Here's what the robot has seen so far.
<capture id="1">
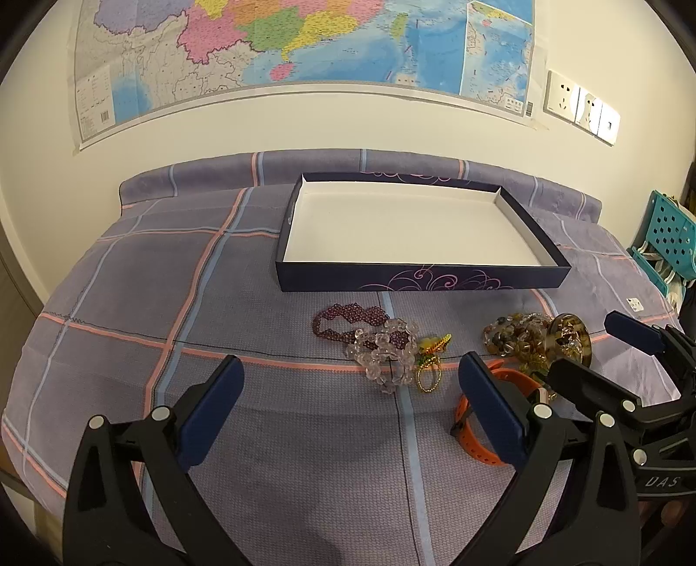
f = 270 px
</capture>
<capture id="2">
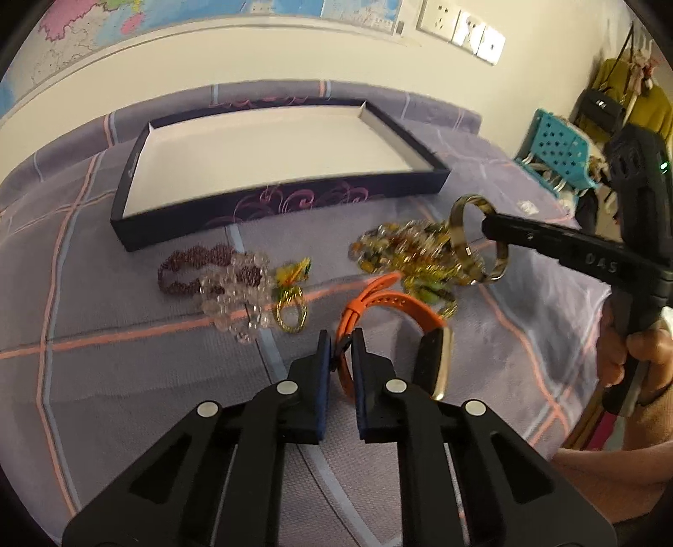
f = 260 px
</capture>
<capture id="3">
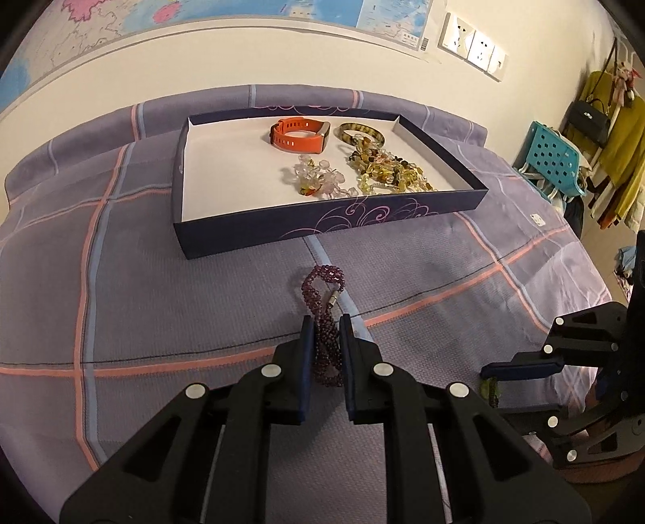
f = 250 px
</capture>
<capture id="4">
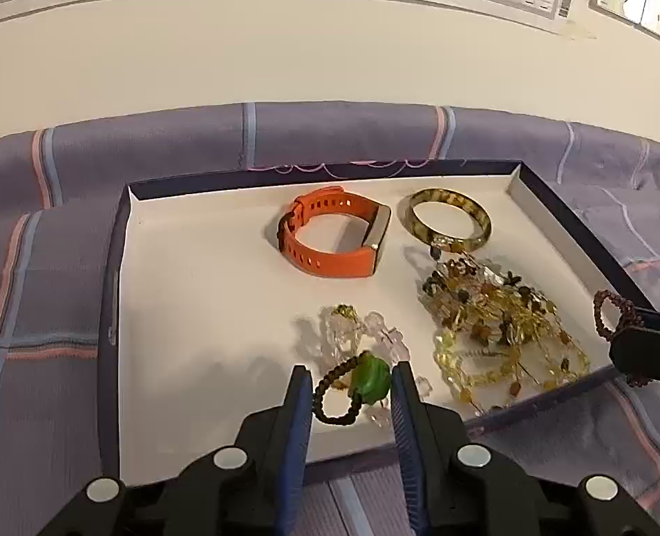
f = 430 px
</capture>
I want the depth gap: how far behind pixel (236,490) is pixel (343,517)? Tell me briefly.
7.3 cm, approximately.
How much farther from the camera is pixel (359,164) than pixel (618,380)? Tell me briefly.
Approximately 7.4 cm.
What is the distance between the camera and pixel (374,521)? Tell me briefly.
14.6 cm from the camera.
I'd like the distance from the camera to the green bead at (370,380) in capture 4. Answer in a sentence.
That's 12.3 cm.
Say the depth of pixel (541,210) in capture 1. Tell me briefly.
Roughly 36.2 cm from the viewpoint.
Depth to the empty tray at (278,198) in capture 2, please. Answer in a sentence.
The depth is 17.4 cm.
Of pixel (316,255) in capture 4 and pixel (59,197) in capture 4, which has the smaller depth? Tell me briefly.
Should be pixel (316,255) in capture 4.
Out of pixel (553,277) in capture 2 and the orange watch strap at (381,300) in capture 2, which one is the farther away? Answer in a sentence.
Pixel (553,277) in capture 2 is the farther one.
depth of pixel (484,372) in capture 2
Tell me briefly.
Depth: 13.8 cm.
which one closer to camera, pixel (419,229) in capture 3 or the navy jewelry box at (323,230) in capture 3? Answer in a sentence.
That would be the navy jewelry box at (323,230) in capture 3.
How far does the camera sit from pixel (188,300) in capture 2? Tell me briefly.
13.4 cm or so.
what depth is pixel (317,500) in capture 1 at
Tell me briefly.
10.6 cm.
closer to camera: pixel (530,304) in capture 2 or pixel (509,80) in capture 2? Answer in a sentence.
It looks like pixel (530,304) in capture 2 is nearer.
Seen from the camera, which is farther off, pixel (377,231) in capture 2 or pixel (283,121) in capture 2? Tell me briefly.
Pixel (283,121) in capture 2, I'd say.
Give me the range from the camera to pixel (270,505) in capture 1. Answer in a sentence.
I'd say 10.0 cm.
